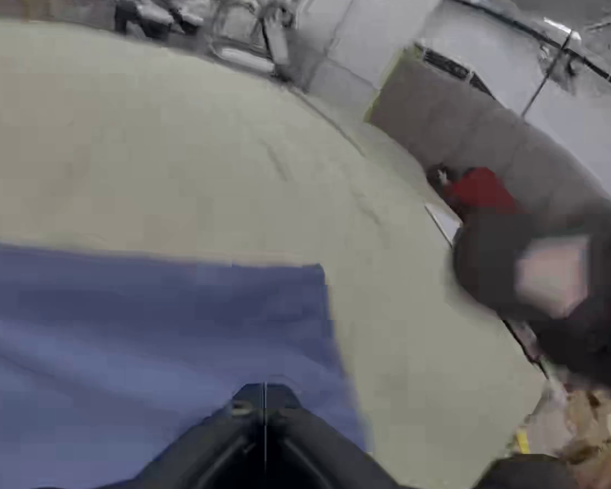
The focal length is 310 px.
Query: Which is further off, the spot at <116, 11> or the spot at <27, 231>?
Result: The spot at <116, 11>.
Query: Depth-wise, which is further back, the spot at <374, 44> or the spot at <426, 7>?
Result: The spot at <374, 44>.
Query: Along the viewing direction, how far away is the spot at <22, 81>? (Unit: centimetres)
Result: 29.8 cm.
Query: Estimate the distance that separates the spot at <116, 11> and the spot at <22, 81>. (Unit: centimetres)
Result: 337.6 cm.
